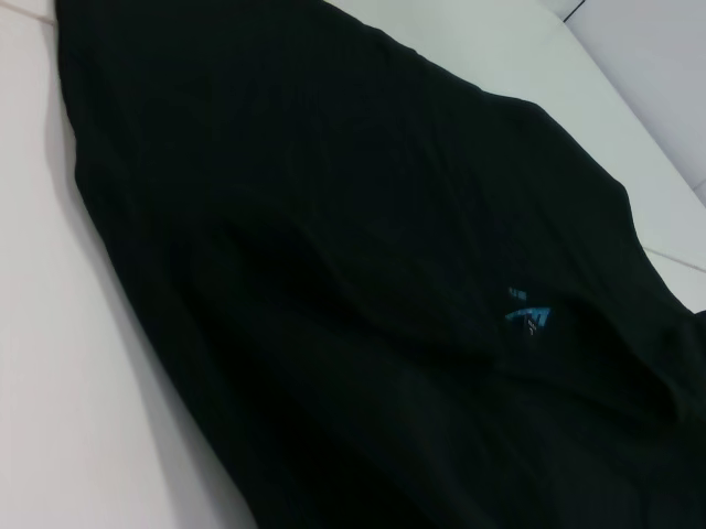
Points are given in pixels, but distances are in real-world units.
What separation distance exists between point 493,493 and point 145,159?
0.621 ft

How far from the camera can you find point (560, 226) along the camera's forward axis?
0.516 meters

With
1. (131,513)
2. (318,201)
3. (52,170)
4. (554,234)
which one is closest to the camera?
(131,513)

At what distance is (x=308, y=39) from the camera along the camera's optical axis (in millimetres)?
445

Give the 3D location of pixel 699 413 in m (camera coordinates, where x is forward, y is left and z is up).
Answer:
(0.451, -0.236, -0.097)

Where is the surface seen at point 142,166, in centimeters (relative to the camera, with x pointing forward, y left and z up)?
(25.9, 7.8, 3.9)

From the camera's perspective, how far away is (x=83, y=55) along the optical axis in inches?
11.32

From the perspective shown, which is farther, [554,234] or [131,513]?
[554,234]

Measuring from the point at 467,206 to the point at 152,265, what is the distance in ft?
0.830

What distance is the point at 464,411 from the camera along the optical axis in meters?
0.290

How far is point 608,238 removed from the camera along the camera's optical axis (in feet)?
1.853

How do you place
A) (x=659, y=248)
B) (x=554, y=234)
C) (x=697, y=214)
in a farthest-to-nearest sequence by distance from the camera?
(x=697, y=214), (x=659, y=248), (x=554, y=234)

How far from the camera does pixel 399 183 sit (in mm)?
401

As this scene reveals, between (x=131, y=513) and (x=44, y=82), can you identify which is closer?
(x=131, y=513)

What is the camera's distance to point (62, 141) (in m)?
0.251

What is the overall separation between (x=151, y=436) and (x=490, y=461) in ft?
0.473

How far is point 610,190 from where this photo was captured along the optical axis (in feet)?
2.083

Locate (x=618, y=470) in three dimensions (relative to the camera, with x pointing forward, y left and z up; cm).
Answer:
(34.3, -13.8, -10.2)

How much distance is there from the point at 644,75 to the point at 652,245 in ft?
1.589

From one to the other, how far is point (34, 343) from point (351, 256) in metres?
0.145

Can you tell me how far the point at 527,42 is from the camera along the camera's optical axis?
858 mm

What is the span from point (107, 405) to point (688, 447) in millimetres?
359

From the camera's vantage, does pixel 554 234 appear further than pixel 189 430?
Yes
